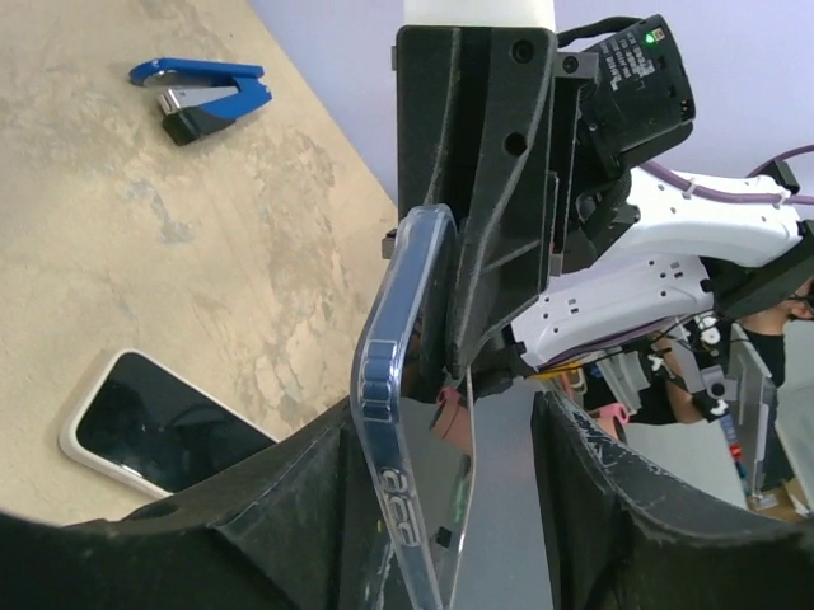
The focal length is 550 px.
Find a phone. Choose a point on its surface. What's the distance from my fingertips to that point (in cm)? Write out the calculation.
Where the fingertips would meet: pixel (457, 402), depth ≈ 14.8 cm
Phone: pixel (150, 431), depth ≈ 33.5 cm
Forward = object depth - fingertip depth = 33.5 - 14.8 = 18.7 cm
Right of the fingertips ≈ -20.0 cm
Down from the fingertips ≈ 5.0 cm
Distance = √(forward² + right² + down²) = √(18.7² + (-20.0)² + 5.0²) = 27.8 cm
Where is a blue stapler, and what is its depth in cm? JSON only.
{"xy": [218, 92], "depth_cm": 49.2}
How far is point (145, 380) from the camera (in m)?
0.344
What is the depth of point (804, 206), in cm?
77.6
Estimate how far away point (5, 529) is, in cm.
3.4
